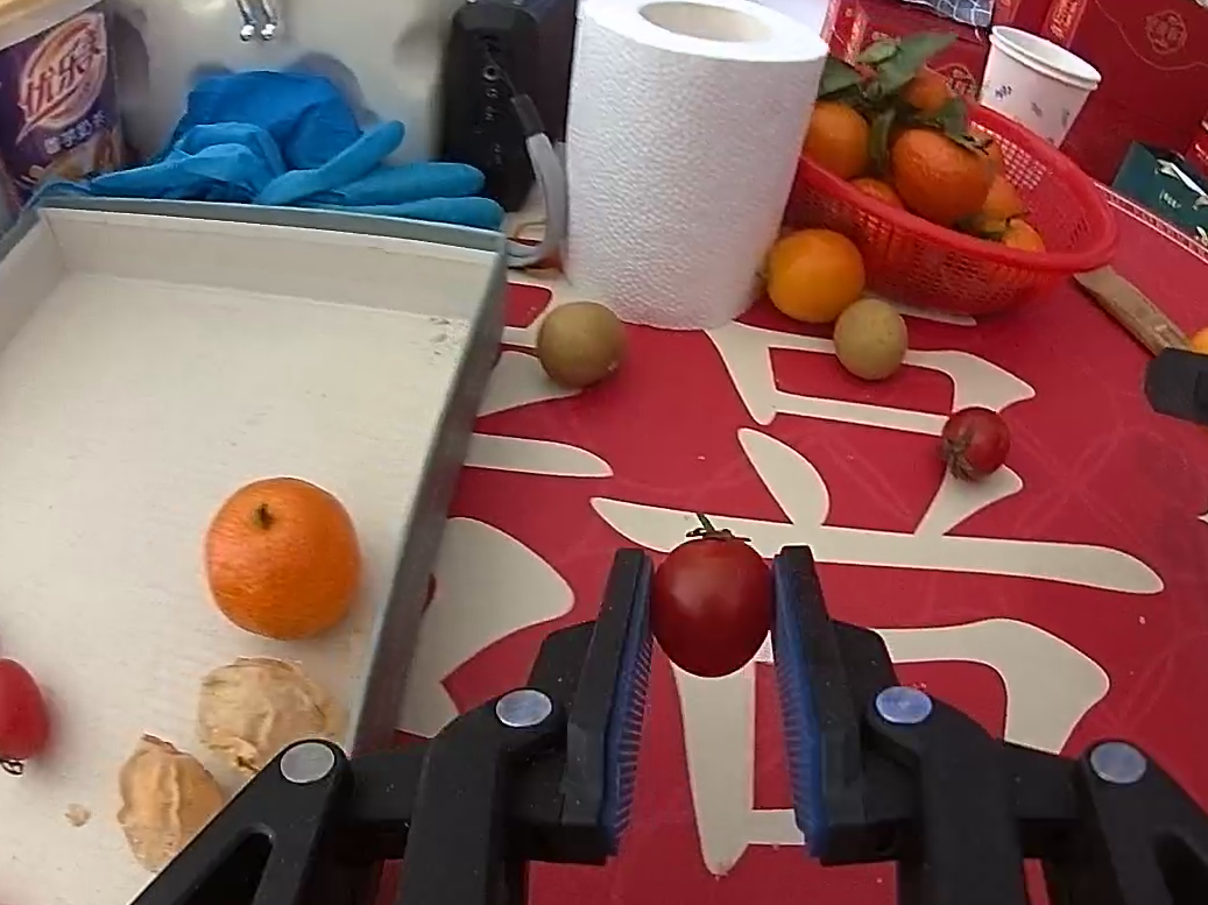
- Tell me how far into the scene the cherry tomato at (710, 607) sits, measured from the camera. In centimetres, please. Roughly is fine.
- Approximately 11 cm.
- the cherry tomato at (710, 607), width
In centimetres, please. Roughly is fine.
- Approximately 2 cm.
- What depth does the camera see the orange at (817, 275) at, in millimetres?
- Approximately 242 mm.
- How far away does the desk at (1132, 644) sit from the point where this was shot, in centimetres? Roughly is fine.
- Approximately 18 cm.
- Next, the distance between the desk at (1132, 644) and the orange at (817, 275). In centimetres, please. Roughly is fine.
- Approximately 16 cm.
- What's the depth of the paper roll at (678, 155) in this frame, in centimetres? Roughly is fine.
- Approximately 20 cm.
